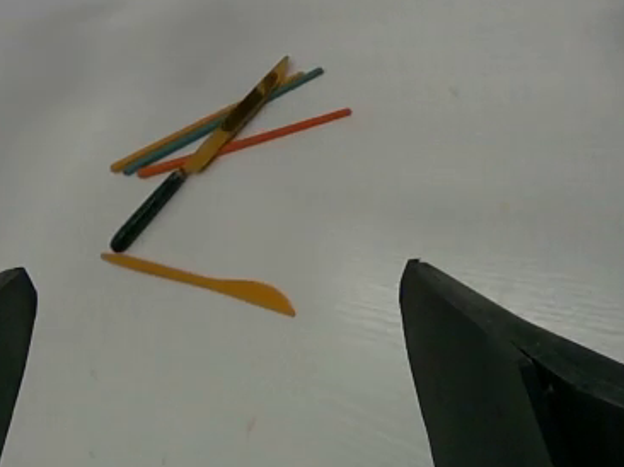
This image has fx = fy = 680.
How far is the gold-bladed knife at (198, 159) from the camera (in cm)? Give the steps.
Real size ≈ 18.9 cm
Opposite edges: (113, 249), (287, 67)
Apparent size = √((287 - 113)² + (249 - 67)²) = 252 px
Depth = focal length · real size / apparent size = 680 · 18.9 / 252 = 51.0 cm
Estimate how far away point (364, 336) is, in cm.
36.8
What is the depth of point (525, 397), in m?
0.083
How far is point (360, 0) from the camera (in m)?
0.444
